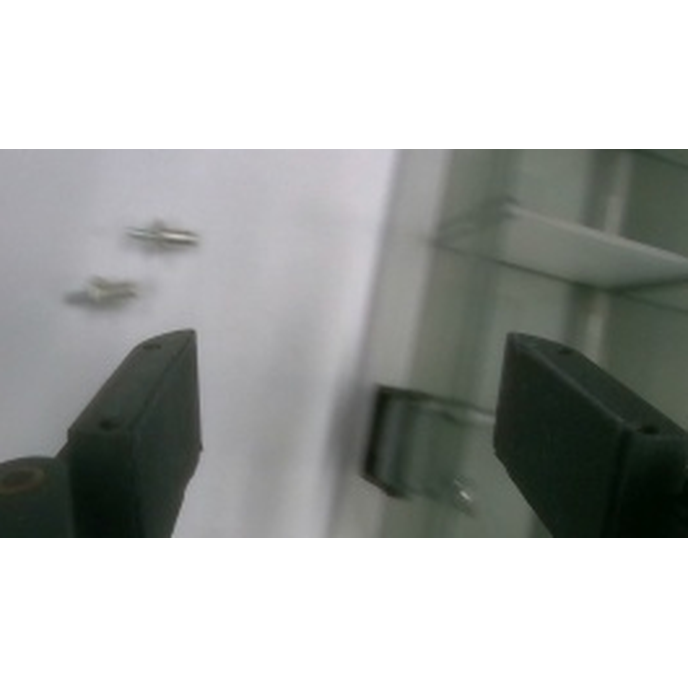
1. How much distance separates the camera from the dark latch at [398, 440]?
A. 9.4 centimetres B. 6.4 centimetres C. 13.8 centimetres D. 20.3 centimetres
C. 13.8 centimetres
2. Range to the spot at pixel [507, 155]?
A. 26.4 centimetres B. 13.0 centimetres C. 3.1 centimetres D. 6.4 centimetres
B. 13.0 centimetres
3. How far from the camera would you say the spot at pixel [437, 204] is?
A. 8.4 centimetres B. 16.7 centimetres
B. 16.7 centimetres
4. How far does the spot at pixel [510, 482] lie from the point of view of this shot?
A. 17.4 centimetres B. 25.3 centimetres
A. 17.4 centimetres
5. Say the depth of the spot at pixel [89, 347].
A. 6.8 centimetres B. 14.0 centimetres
B. 14.0 centimetres
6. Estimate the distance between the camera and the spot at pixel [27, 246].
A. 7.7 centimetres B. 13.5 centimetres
B. 13.5 centimetres
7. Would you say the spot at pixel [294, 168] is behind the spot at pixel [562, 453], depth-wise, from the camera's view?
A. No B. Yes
B. Yes
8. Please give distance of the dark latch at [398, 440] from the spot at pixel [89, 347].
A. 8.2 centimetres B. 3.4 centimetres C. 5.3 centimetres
A. 8.2 centimetres
